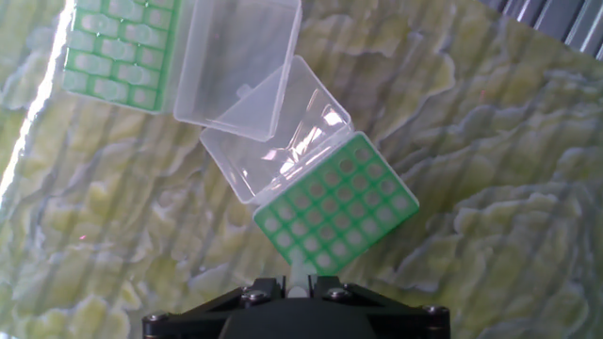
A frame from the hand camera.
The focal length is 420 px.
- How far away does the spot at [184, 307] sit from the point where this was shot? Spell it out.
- fifty-three centimetres
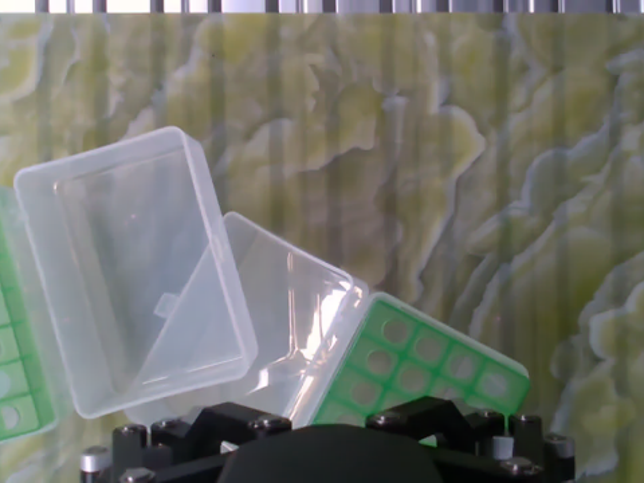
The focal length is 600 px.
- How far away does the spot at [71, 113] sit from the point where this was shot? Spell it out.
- forty-three centimetres
